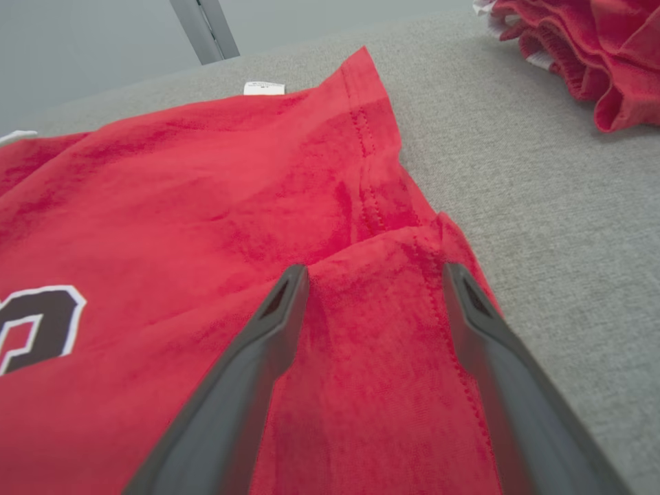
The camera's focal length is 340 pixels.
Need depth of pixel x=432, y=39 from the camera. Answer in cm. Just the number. 25.2
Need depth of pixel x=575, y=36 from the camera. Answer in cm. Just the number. 13.9
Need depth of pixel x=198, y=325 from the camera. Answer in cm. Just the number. 12.0
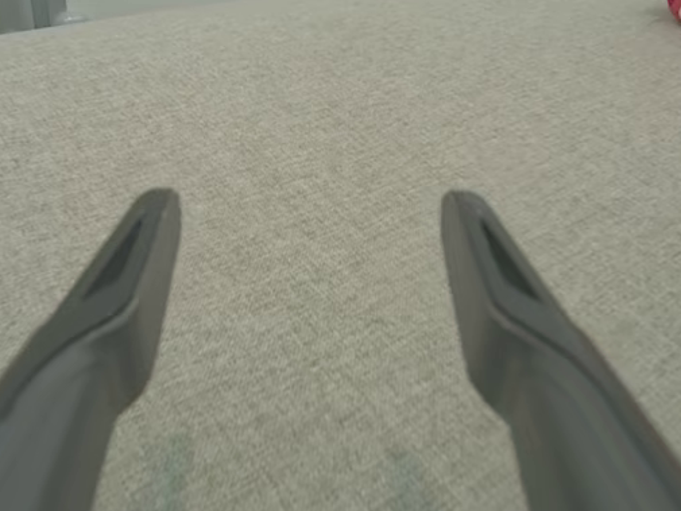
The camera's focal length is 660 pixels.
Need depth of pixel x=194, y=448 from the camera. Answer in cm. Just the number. 13.8
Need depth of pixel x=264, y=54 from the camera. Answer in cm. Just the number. 28.6
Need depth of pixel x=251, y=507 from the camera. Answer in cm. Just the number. 13.2
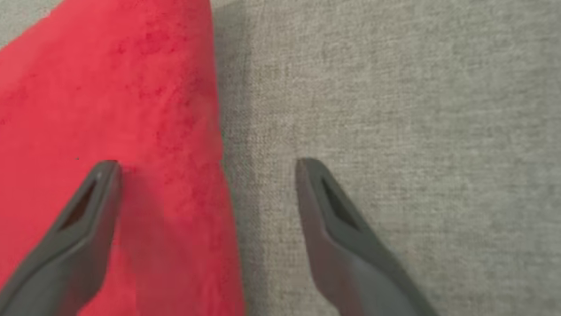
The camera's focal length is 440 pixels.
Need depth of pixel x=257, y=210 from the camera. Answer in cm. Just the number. 13.0
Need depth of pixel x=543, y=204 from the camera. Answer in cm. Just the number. 10.8
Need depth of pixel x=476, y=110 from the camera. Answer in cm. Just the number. 11.9
